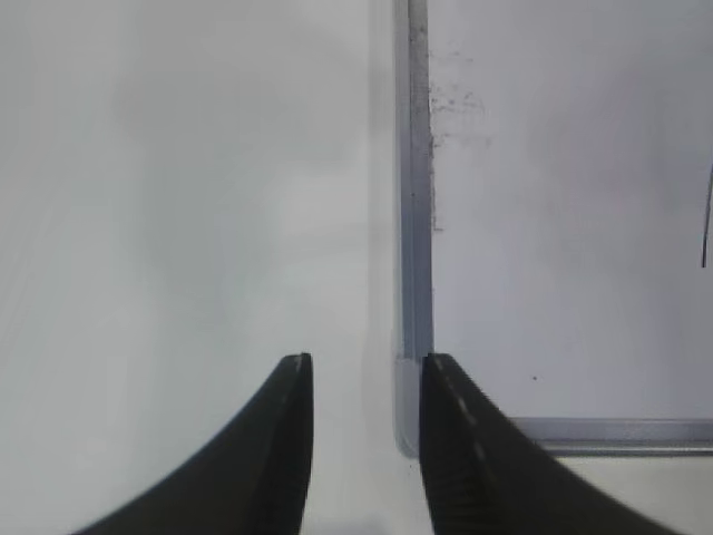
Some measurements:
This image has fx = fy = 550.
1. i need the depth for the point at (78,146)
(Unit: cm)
about 30.1 centimeters
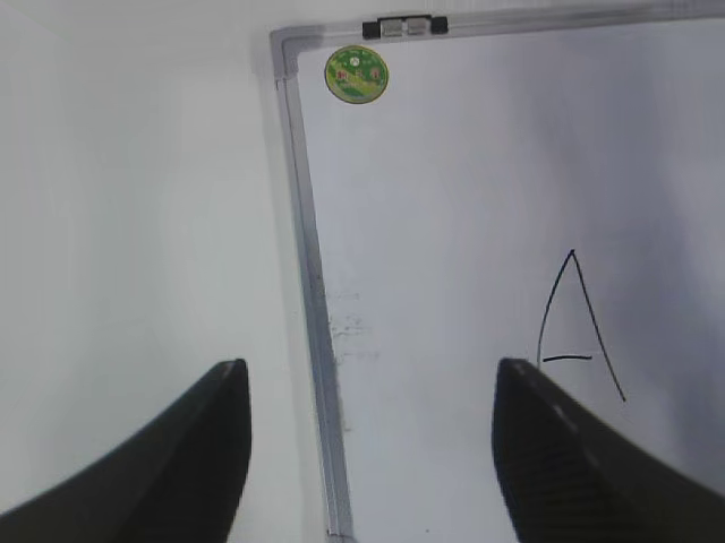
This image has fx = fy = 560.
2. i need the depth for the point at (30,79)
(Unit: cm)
about 45.9 centimeters
